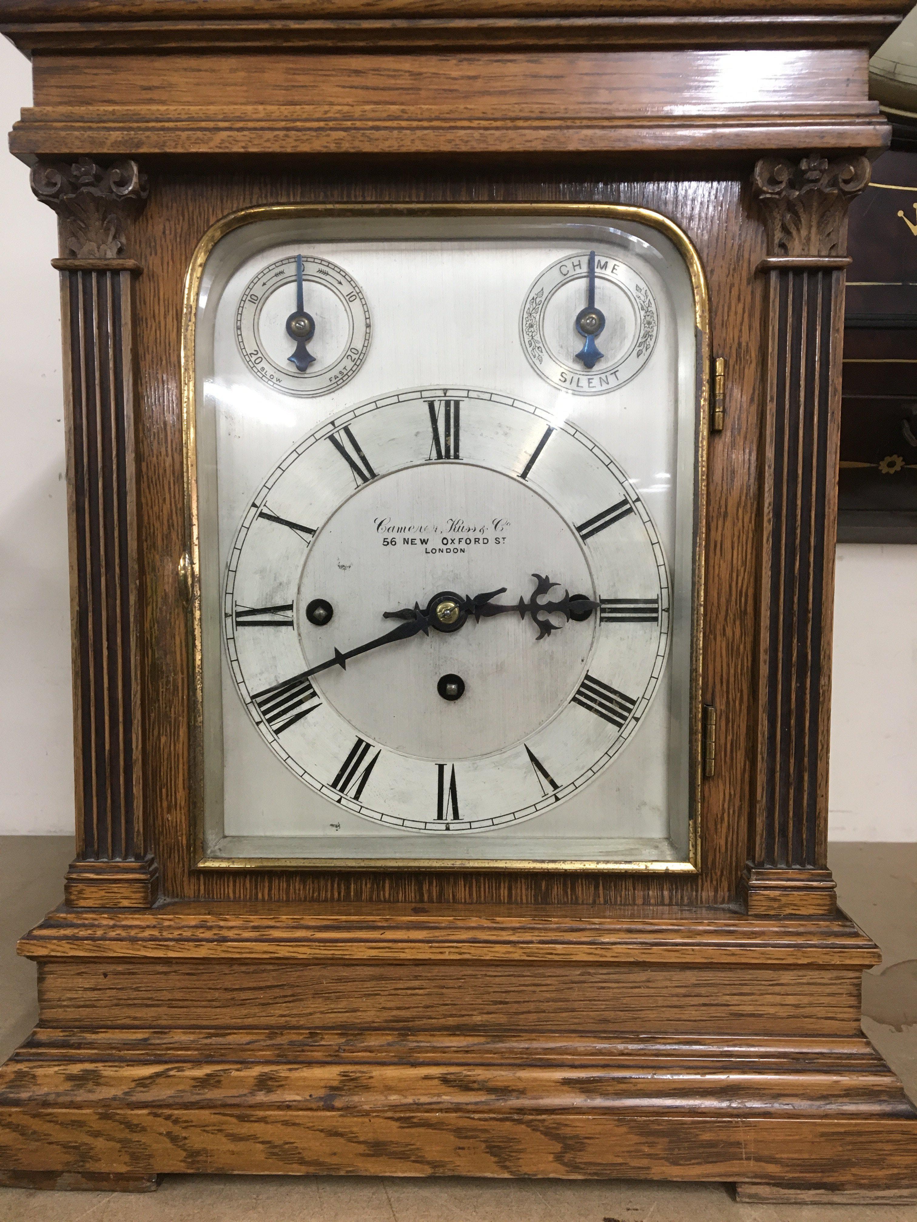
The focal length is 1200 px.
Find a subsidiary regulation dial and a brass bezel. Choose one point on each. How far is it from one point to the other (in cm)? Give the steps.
Subsidiary regulation dial: at (588, 323), depth ≈ 49.2 cm
Brass bezel: at (195, 545), depth ≈ 48.9 cm
Gap across the image ≈ 18.5 cm
Depth gap = 49.2 - 48.9 = 0.3 cm
Distance = sqrt(gap across the image^2 + depth gap^2) = sqrt(18.5^2 + 0.3^2) = 18.5 cm
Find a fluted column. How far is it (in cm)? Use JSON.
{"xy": [797, 527], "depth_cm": 47.0}
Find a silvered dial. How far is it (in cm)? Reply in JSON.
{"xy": [448, 611], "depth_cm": 49.3}
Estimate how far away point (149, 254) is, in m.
0.478
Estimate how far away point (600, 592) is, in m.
0.497
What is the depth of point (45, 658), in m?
0.681
